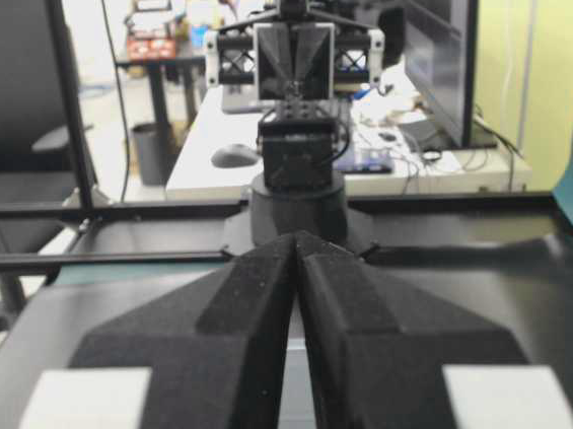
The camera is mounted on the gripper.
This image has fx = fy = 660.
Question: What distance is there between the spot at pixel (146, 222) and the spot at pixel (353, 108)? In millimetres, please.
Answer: 747 mm

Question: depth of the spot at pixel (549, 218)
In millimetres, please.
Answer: 896 mm

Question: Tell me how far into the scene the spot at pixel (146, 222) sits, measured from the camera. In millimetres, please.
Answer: 933 mm

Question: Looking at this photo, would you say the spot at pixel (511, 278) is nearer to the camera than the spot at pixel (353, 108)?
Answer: yes

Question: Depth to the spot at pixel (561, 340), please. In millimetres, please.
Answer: 647 mm

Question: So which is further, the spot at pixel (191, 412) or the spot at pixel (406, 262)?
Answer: the spot at pixel (406, 262)

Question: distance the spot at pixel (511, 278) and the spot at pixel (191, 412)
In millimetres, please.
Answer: 726 mm

